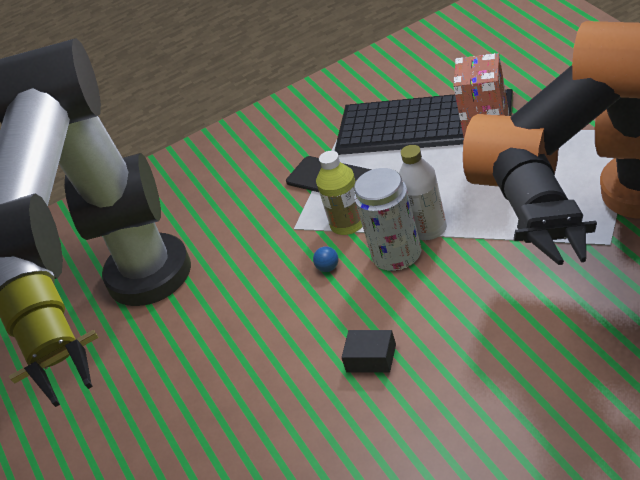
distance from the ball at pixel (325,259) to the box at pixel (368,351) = 0.21 metres
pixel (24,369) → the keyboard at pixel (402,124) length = 0.90 metres
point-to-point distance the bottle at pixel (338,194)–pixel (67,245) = 0.52 metres
